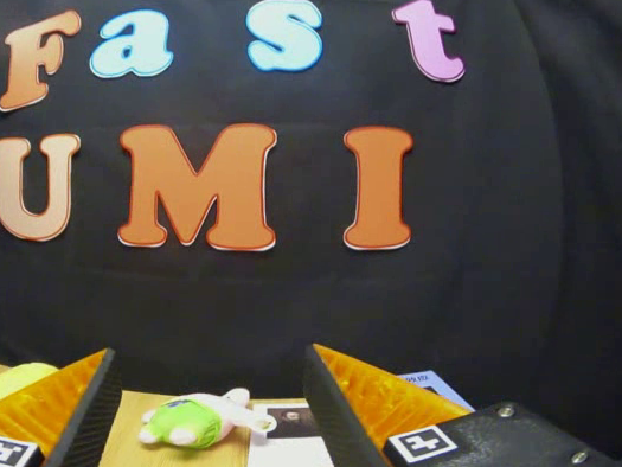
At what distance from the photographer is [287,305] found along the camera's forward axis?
0.845 m

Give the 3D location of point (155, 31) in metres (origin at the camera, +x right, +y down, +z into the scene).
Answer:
(-0.387, -0.619, 0.842)

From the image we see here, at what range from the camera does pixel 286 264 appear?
849 mm

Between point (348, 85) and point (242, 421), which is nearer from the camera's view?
point (242, 421)

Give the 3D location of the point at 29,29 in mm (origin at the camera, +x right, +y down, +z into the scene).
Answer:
(-833, -724, 799)

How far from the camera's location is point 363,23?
90.7 cm

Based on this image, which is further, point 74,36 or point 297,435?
point 74,36

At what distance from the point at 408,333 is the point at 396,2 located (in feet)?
3.301

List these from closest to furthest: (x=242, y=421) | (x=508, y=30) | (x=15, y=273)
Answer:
(x=242, y=421) < (x=15, y=273) < (x=508, y=30)

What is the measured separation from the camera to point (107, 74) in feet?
2.698

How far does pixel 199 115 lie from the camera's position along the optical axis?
2.765ft

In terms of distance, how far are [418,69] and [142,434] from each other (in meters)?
1.094

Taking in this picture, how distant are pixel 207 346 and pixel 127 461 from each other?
14.95 inches

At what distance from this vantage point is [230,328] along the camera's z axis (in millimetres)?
827

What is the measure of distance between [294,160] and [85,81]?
0.605 meters

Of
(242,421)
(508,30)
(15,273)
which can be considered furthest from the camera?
(508,30)

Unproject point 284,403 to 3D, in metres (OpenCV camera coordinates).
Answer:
(-0.030, 0.378, 0.689)

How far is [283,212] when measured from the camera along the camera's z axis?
85.4cm

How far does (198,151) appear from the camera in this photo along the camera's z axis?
837 mm

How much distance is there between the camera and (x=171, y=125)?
0.834 metres

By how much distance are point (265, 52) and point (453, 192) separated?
1.988ft

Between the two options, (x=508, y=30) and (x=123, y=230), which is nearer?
(x=123, y=230)

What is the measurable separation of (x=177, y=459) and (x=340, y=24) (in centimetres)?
116.0
